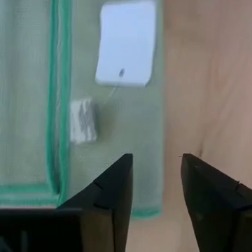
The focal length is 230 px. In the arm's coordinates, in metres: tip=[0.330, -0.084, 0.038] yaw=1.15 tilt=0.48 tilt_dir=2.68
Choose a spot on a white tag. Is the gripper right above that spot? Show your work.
White tag: pixel (127, 42)
Going straight down, the gripper lands at: (148, 164)
Error right in the image ≈ -0.014 m
Error up in the image ≈ 0.078 m
Image right, in the arm's axes = (cos(yaw), sin(yaw)) = (cos(1.15), sin(1.15)) = (0.408, 0.913)
Image up, in the arm's axes = (-sin(yaw), cos(yaw)) = (-0.913, 0.408)
Move = error right × image right + error up × image up = -0.014 × (0.408, 0.913) + 0.078 × (-0.913, 0.408) = (-0.077, 0.019) m
Goal = tip + move = (0.330, -0.084) + (-0.077, 0.019) = (0.253, -0.065) m
Distance to move = √((-0.077)² + 0.019²) = 0.079 m
Lined up (within 0.02 m)? 0.079 ≥ 0.02, so no
